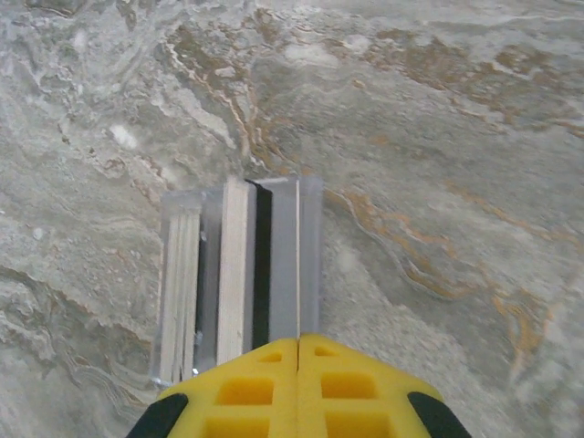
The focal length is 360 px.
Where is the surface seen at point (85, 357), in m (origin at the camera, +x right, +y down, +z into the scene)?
(-0.156, 0.104, 0.265)

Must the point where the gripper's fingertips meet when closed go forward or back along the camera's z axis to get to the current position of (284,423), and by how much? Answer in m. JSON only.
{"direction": "back", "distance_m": 0.038}

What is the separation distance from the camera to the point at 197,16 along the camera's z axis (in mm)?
269

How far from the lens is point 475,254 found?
0.609 feet

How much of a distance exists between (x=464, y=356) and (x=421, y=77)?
15.6cm

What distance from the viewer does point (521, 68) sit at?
189mm

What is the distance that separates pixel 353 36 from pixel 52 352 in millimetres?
321

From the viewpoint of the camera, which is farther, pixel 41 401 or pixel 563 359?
pixel 41 401

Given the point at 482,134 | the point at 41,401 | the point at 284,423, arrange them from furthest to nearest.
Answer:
the point at 41,401
the point at 482,134
the point at 284,423

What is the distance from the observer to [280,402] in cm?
6.1

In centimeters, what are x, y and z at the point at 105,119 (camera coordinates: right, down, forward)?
(-15.3, -8.2, 28.9)

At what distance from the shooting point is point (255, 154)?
0.237 metres

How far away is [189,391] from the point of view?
0.066 meters

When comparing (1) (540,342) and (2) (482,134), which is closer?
(1) (540,342)

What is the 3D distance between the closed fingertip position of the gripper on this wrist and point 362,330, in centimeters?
11.7

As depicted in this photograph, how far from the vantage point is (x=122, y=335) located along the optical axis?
0.256 m

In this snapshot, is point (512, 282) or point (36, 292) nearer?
point (512, 282)

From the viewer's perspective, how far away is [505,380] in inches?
6.87

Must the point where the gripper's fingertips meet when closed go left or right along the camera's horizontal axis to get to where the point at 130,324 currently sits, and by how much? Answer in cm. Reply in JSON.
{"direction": "left", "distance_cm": 11.8}

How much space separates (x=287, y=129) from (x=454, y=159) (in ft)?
0.337

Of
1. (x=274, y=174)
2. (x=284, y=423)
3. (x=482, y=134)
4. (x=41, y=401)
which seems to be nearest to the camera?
(x=284, y=423)

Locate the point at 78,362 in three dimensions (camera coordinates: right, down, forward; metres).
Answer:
(-0.163, 0.109, 0.267)

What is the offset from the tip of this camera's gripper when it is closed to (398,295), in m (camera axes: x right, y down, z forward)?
(0.057, 0.006, 0.103)

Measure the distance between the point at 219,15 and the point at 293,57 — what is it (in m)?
0.075

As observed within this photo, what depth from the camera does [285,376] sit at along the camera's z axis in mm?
70

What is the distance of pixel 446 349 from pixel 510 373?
0.030 metres

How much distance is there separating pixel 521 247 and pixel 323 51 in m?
0.164
